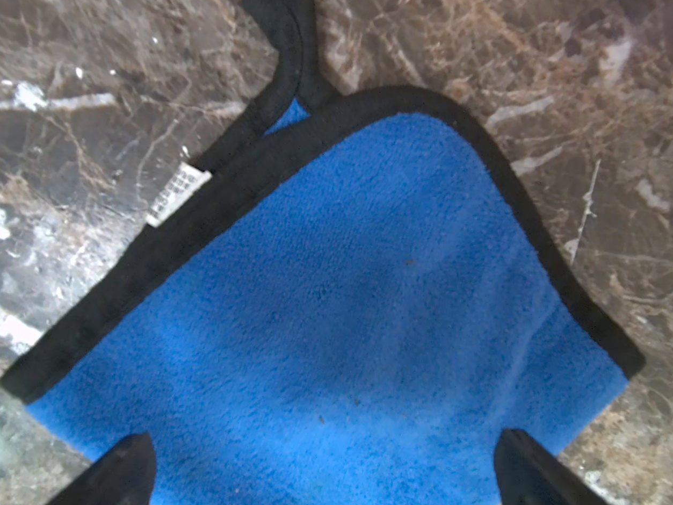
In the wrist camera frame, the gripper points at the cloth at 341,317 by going up.
